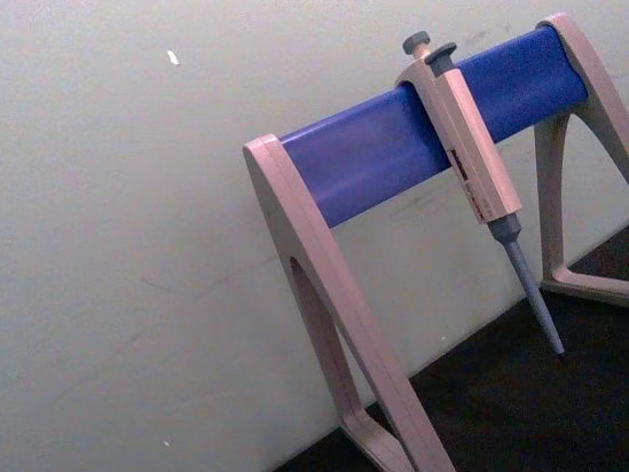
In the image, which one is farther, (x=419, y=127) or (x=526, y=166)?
(x=526, y=166)

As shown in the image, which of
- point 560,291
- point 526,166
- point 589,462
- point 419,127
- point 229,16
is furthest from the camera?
point 526,166

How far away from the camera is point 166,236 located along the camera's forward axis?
1.181ft

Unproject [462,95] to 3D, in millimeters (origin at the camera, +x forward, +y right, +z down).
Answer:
(218, 71, -68)

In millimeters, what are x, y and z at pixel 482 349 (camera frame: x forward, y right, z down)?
(391, 147, 99)

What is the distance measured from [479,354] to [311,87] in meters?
0.272

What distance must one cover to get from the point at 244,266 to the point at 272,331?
64 mm

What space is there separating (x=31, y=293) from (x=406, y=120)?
0.964 feet

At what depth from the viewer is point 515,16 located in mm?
451

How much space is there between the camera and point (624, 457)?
255mm

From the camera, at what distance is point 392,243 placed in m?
0.426

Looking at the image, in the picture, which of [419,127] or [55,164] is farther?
[55,164]

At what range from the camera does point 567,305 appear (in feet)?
1.297

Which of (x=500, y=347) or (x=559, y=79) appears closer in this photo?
(x=559, y=79)

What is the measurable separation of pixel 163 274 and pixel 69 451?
0.517 ft

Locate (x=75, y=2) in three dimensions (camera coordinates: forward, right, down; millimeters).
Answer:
(323, -172, -168)

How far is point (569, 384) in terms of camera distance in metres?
0.318

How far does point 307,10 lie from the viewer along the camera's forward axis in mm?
381

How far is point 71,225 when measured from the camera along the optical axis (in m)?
0.336

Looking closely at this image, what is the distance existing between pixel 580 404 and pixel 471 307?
16.6 cm

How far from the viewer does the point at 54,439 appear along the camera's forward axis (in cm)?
34.4

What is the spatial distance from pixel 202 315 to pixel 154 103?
0.568ft

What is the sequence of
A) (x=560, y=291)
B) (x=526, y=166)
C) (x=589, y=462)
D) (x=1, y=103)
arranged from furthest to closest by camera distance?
(x=526, y=166) > (x=560, y=291) > (x=1, y=103) > (x=589, y=462)
